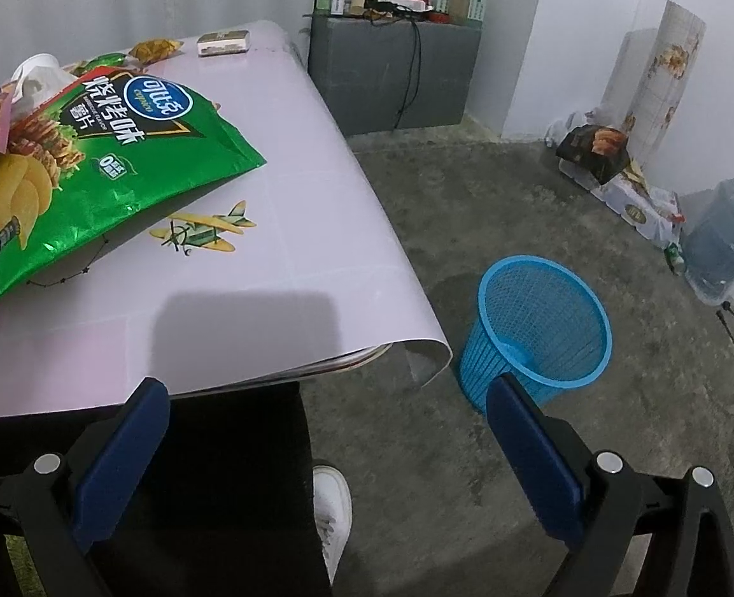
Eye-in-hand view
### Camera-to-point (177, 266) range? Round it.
about 22 centimeters

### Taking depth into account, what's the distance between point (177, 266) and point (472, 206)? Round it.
about 99 centimeters

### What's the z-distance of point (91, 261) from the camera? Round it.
about 22 centimeters

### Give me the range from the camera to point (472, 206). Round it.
about 108 centimeters

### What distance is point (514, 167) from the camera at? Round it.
about 127 centimeters

